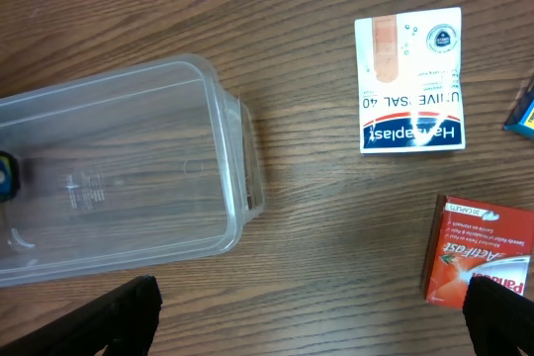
Horizontally, the container located at (127, 138) is offset from the gripper to the left.
Compared with the fingertips, the red box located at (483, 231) sits off to the side by 13.4 centimeters right.
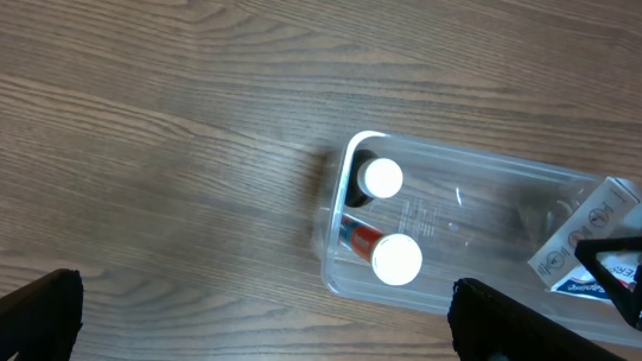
Horizontally, the container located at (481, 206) is offset from the gripper to the right.
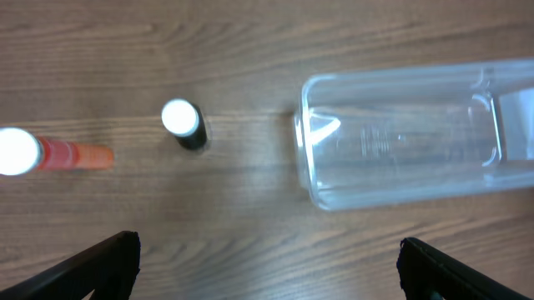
Horizontally, the container located at (414, 133) is offset from the gripper to the right.
